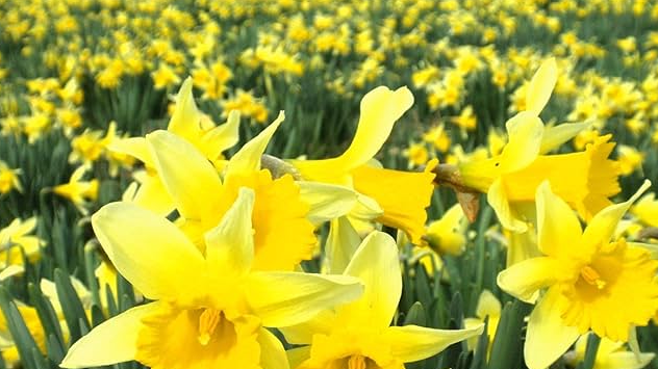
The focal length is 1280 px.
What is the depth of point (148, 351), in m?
0.414
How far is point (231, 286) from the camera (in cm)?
41.0
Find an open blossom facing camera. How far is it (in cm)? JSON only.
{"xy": [202, 316], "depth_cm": 41.8}
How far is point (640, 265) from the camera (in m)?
0.464
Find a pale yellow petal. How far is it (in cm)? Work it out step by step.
Location: (296, 295)
Endpoints: (247, 299), (361, 289)
Size in the image = √((361 − 247)² + (299 − 289)²) = 114 px
Real size ≈ 3.7 cm
Depth = focal length × real size / size in the image = 1280 × 3.7 / 114 = 41.5 cm
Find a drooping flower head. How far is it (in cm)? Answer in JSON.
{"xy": [581, 281], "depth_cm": 46.9}
